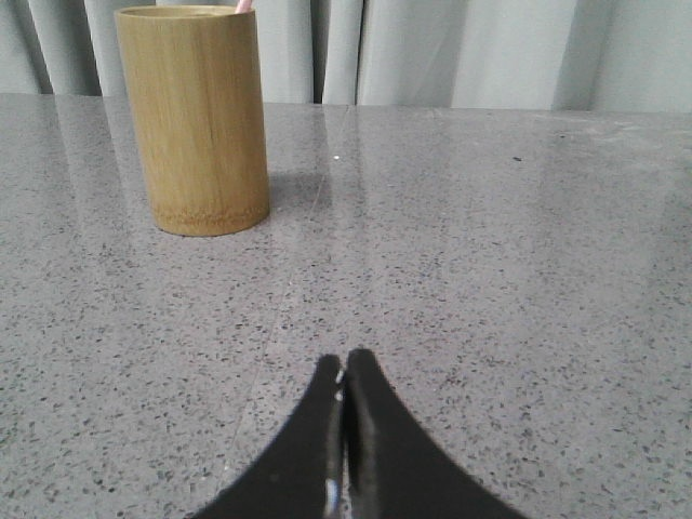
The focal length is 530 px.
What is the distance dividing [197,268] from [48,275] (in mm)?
80

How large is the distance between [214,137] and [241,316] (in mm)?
110

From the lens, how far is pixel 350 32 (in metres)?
0.621

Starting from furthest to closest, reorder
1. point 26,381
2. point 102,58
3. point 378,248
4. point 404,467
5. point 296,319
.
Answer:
1. point 102,58
2. point 378,248
3. point 296,319
4. point 26,381
5. point 404,467

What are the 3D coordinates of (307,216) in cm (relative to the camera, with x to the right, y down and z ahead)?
(-2.4, -2.1, 36.6)

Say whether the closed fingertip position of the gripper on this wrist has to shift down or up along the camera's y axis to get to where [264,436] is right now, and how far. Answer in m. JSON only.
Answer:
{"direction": "down", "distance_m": 0.038}

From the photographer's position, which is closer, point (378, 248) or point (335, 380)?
point (335, 380)

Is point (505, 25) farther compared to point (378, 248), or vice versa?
point (505, 25)

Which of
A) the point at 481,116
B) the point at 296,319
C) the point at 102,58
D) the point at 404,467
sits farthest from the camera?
the point at 102,58

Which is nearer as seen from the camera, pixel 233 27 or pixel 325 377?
pixel 325 377

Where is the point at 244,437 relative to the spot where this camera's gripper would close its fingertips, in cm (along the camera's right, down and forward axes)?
(-3.9, 3.8, 8.0)

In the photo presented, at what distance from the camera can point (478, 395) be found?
217mm

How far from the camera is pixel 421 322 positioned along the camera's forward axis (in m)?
0.259

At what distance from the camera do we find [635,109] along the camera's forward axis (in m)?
0.660

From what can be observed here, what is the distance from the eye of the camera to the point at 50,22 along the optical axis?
651 mm

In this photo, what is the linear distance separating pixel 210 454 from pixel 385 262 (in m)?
0.156

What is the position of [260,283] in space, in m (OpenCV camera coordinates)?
(-0.045, 0.020, 0.289)

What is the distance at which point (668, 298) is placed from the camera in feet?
0.922

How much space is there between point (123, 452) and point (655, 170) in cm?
45.5

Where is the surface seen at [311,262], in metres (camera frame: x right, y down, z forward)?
(-0.018, 0.009, 0.311)

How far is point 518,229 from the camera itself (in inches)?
13.83

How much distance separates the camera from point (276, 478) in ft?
0.227

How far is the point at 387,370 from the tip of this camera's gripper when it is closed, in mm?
116

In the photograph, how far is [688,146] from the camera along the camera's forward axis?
20.30 inches

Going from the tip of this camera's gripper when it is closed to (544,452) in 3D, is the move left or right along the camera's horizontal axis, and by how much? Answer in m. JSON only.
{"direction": "right", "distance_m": 0.069}

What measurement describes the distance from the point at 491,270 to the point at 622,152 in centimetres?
27.8

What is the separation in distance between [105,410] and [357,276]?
0.468ft
